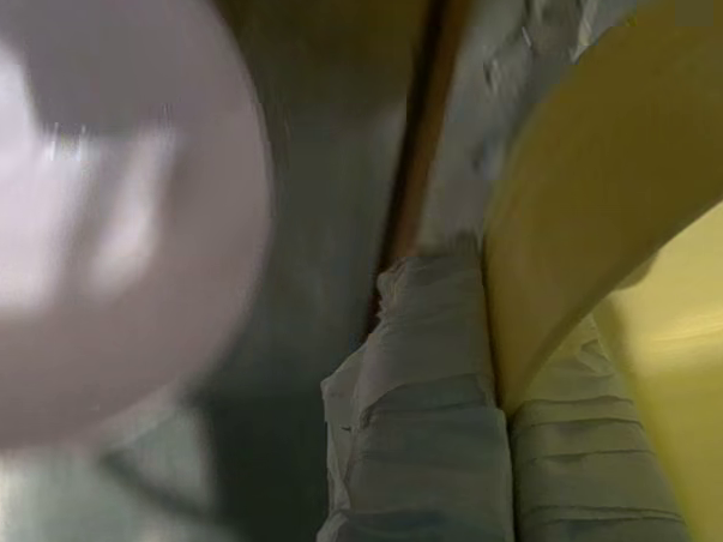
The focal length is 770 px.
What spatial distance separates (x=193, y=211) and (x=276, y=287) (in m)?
0.04

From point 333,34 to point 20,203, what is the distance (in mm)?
89

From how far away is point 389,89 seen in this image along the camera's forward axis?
0.22 m

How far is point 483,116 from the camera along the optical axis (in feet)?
0.75

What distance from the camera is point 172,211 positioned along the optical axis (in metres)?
0.21

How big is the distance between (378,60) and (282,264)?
67 millimetres

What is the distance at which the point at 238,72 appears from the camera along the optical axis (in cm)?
20.1

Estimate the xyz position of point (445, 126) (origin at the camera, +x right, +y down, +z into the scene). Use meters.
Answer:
(0.025, -0.042, 0.226)

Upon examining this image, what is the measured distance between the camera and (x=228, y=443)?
0.26 meters

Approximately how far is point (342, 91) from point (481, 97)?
0.04 metres

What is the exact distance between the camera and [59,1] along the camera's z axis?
0.17 metres

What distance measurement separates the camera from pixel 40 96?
181mm

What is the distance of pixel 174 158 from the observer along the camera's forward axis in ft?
0.68

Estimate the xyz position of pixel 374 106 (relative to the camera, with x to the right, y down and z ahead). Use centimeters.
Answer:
(0.4, -4.6, 21.7)

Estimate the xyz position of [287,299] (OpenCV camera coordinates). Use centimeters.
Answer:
(-2.3, 0.9, 24.4)

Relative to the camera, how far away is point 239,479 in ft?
0.89
